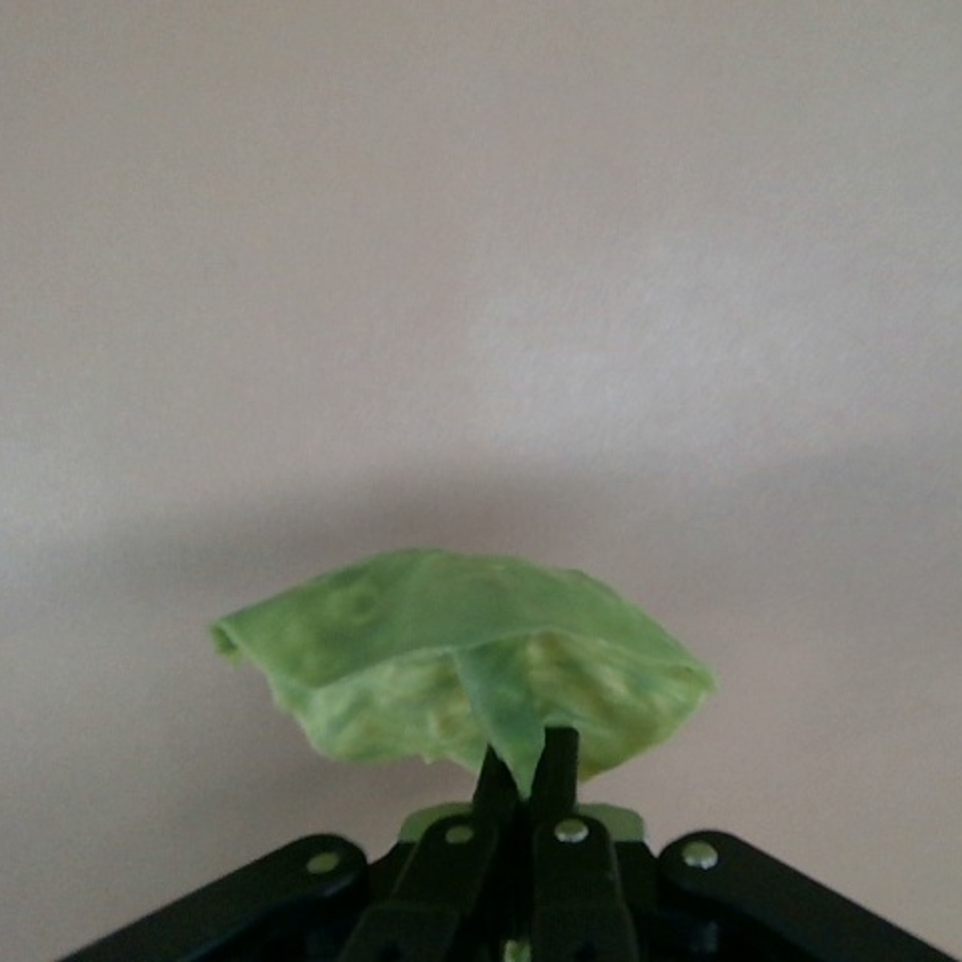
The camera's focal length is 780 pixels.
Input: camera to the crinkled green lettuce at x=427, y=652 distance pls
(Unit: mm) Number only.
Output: 137
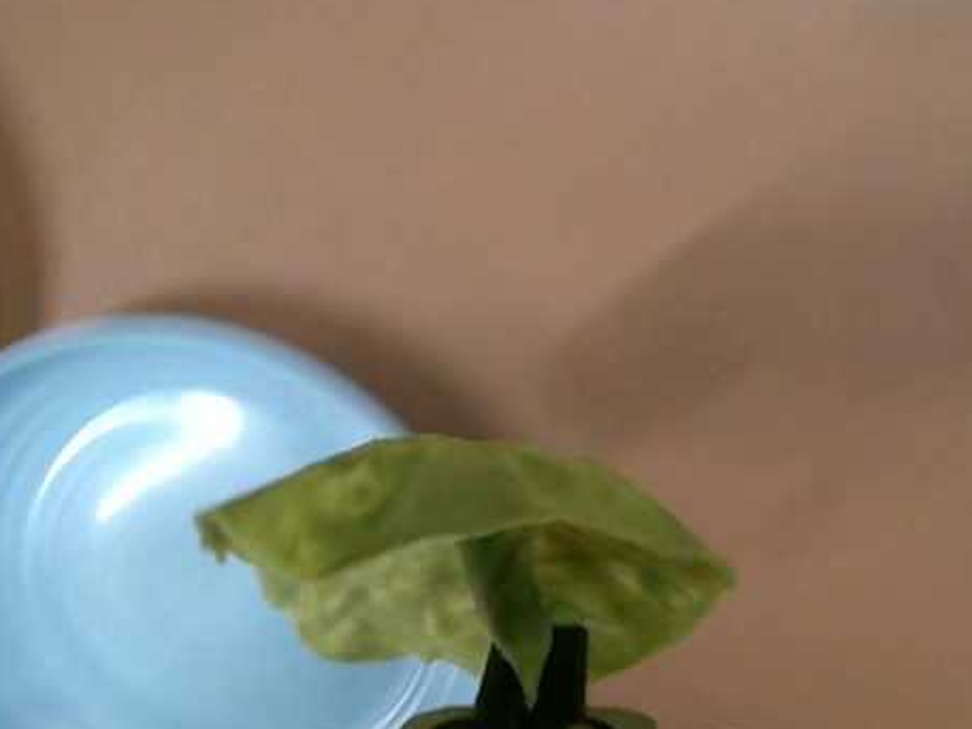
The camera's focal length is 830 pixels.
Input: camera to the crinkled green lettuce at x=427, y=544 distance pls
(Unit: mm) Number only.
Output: 132
